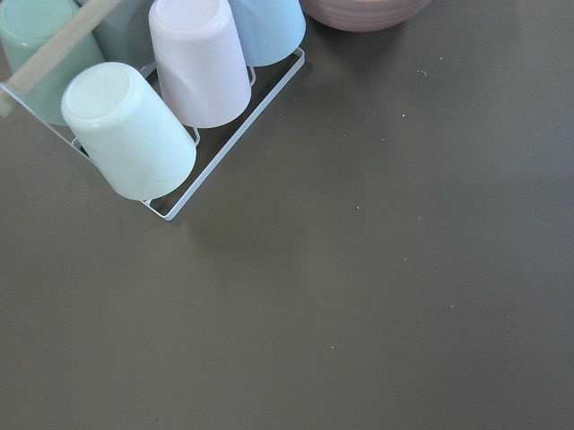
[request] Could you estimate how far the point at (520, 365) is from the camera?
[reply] 37.2 centimeters
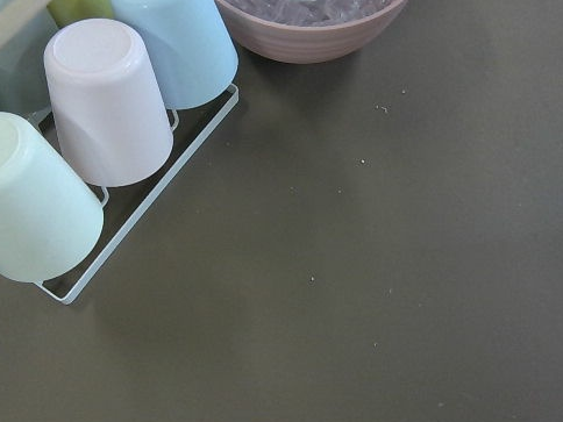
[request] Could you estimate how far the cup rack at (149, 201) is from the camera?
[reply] 43.7 centimeters
